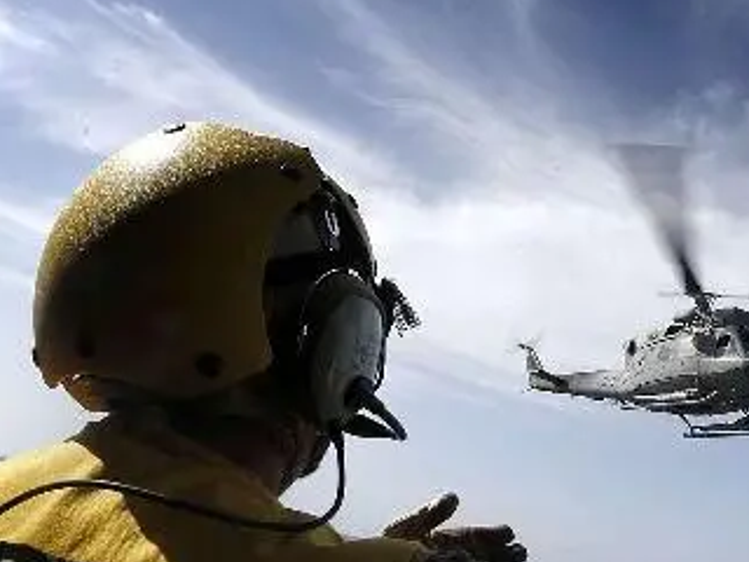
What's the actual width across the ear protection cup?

7.4 cm

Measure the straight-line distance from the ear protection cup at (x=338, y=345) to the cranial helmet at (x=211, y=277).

12.8 cm

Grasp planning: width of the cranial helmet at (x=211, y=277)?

27.1 cm

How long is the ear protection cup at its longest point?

13.1 cm

